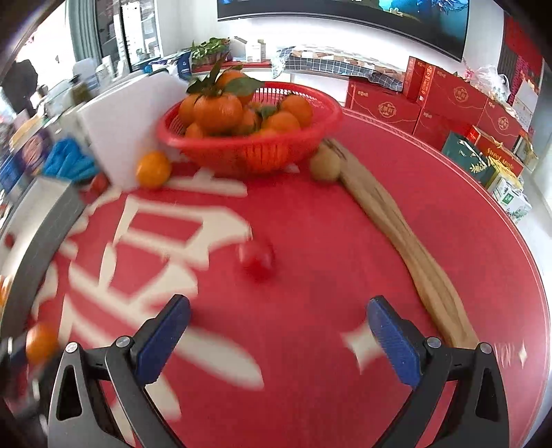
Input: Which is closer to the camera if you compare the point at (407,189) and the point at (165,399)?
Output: The point at (165,399).
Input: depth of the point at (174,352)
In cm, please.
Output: 9 cm.
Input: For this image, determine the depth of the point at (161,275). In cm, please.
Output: 12 cm.
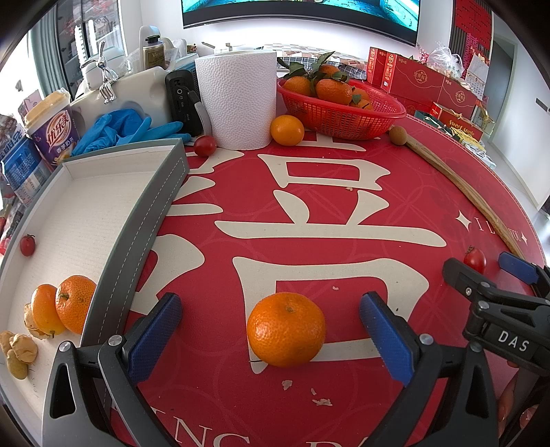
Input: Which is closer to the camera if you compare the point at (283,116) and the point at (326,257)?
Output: The point at (326,257).
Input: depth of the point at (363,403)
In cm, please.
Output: 8 cm.
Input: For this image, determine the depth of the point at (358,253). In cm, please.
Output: 13 cm.
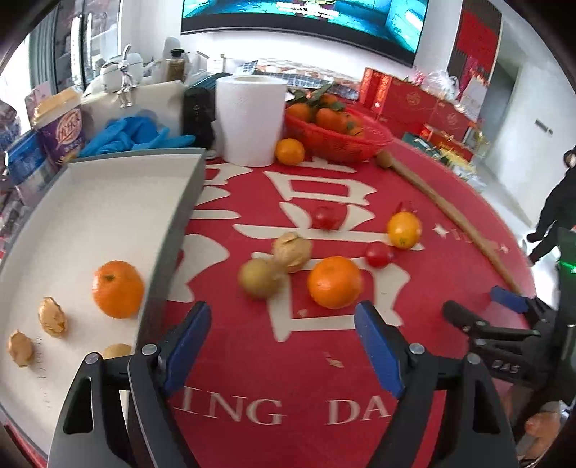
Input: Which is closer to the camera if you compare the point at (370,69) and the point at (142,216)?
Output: The point at (142,216).
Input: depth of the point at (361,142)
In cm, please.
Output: 22 cm.
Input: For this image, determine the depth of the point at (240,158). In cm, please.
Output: 23 cm.
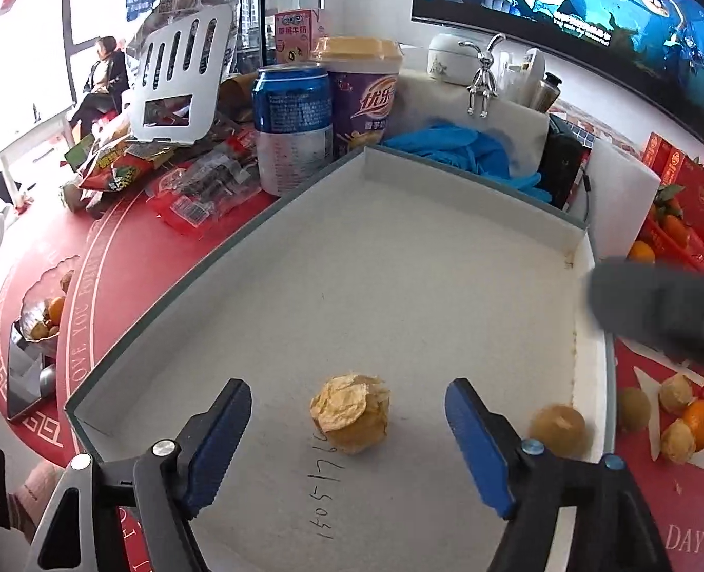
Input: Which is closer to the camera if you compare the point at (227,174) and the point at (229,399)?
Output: The point at (229,399).
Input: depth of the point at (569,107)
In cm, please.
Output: 114 cm.
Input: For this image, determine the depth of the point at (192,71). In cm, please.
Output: 20 cm.
